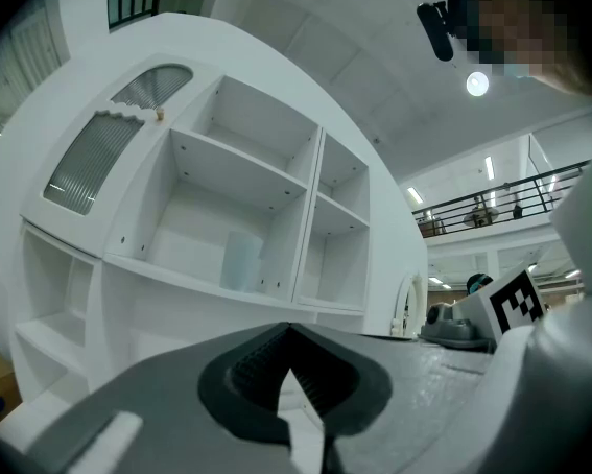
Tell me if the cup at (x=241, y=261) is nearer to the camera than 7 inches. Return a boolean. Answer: False
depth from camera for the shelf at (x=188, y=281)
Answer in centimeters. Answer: Approx. 24.2 centimeters.
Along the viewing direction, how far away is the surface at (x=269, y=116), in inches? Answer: Approx. 20.2 inches.
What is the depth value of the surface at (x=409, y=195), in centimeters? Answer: Approx. 454.9 centimeters.
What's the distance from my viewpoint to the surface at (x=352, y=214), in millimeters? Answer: Approx. 511 millimeters.
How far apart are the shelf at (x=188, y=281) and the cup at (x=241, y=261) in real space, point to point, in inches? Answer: Approx. 4.3 inches.
